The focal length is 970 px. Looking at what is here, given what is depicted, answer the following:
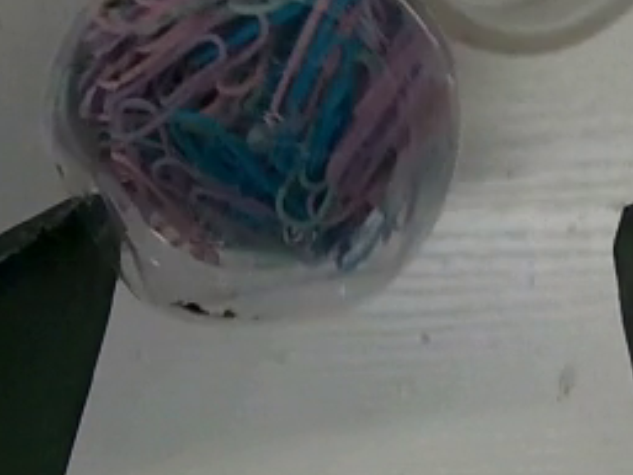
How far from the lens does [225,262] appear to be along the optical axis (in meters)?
0.151

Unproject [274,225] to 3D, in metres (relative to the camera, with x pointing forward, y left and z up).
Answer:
(0.146, 0.006, 0.002)

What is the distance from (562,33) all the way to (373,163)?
6.3cm

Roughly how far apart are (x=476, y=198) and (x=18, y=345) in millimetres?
101

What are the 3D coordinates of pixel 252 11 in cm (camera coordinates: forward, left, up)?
(13.6, 0.9, 3.2)

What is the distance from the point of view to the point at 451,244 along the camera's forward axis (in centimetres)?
19.7

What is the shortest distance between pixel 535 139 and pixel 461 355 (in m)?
0.049

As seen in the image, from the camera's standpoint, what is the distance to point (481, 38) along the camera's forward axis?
182 mm

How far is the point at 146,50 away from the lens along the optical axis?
14.0cm

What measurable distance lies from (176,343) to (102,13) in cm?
8.1

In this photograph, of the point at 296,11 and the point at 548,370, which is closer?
the point at 296,11

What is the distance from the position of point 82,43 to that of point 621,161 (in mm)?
109

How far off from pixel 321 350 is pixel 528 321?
44 mm

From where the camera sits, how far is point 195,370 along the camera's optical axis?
0.205 meters

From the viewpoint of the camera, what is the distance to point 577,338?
0.206 meters

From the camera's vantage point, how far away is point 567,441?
0.707 ft

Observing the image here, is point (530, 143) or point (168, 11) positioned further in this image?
point (530, 143)

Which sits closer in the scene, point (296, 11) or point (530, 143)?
point (296, 11)

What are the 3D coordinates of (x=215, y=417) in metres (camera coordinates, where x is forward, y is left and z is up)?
(0.209, 0.020, -0.037)

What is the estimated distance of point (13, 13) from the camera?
177 millimetres

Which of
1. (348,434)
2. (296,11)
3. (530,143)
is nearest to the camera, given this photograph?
(296,11)

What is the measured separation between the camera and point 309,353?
20.5 centimetres

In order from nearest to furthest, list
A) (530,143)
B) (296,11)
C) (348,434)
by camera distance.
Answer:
(296,11)
(530,143)
(348,434)
